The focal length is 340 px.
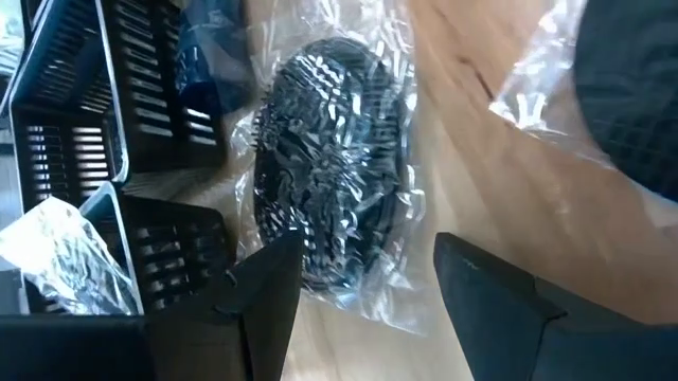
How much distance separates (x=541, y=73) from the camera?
9.8 centimetres

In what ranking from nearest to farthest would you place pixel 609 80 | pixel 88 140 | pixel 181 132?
pixel 609 80 → pixel 181 132 → pixel 88 140

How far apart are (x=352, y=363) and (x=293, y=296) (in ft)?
0.24

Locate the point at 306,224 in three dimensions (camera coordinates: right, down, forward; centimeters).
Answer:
(-1.5, 1.3, 14.5)

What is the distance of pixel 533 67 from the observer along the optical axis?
0.327ft

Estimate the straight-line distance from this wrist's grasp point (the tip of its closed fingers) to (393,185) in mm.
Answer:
28

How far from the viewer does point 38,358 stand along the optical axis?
3.4 cm

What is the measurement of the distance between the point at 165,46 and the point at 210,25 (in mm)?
24

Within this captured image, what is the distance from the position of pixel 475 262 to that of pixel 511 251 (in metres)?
0.03

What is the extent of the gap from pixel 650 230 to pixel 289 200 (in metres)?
0.12

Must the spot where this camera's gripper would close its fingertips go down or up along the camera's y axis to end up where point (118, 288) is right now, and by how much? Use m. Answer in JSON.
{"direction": "down", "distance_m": 0.025}

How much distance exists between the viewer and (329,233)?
5.45 inches

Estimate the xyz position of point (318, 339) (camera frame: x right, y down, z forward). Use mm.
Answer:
(-10, 66, 154)

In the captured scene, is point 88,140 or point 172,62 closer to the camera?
point 172,62

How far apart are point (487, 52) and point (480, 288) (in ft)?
0.24

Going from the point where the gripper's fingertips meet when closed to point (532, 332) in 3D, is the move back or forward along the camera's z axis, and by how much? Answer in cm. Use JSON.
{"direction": "back", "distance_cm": 4.9}

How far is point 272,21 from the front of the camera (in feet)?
0.53

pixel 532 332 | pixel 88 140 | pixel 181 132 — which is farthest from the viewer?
pixel 88 140

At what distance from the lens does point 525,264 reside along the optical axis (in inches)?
4.12

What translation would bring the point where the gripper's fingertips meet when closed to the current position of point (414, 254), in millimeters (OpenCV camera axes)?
(17, 3, 16)

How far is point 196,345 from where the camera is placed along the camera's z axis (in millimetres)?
42

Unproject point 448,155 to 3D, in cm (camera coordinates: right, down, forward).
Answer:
(3.6, -1.3, 11.7)

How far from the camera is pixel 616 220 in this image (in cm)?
9.1

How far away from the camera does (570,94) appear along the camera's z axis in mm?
93

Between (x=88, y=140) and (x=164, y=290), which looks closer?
(x=164, y=290)

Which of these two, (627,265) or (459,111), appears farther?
(459,111)

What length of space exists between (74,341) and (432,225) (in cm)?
10.5
